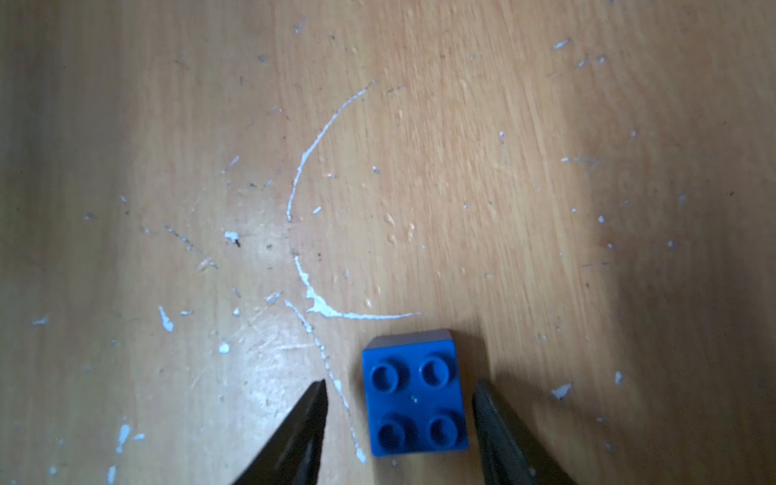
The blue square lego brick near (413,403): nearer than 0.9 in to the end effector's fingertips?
Yes
